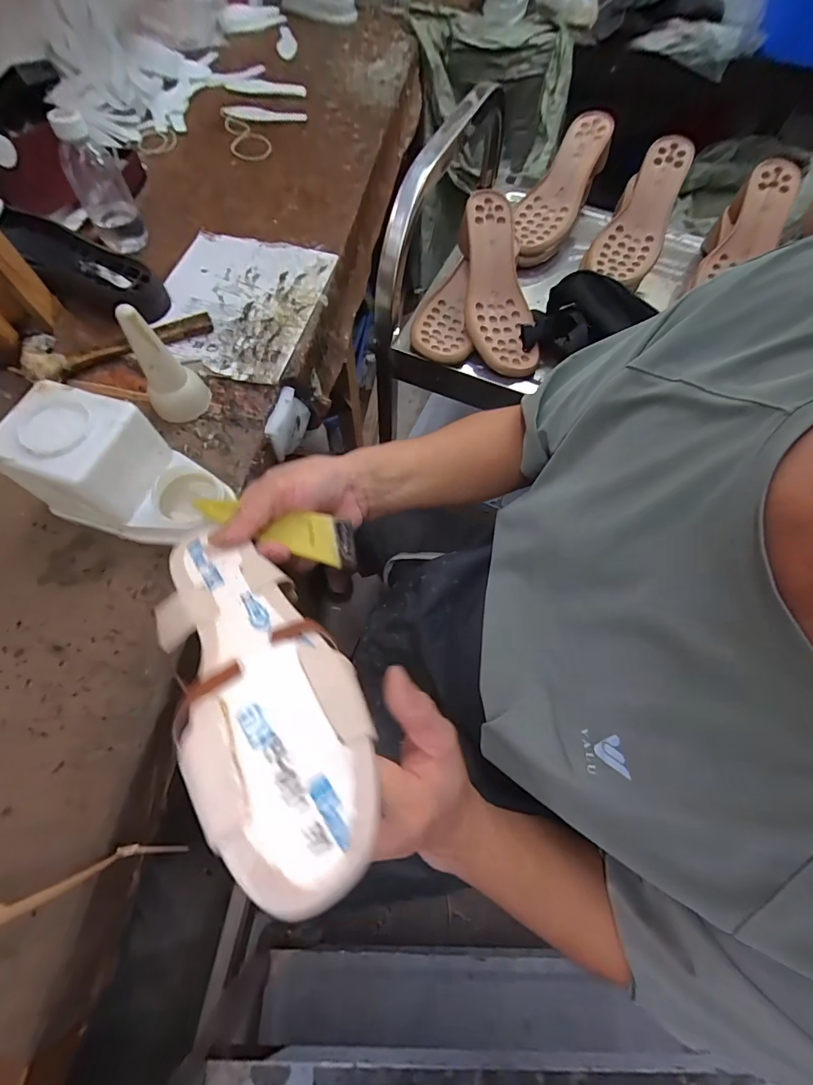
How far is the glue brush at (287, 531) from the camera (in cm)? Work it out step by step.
Edges: (195, 504), (355, 548)
True size across the view ~ 12.4 cm
Apparent size = sqrt((355 - 195)**2 + (548 - 504)**2) = 166 px
Focal length ~ 420 px
Distance = focal length * true size / apparent size = 420 * 12.4 / 166 = 31.4 cm
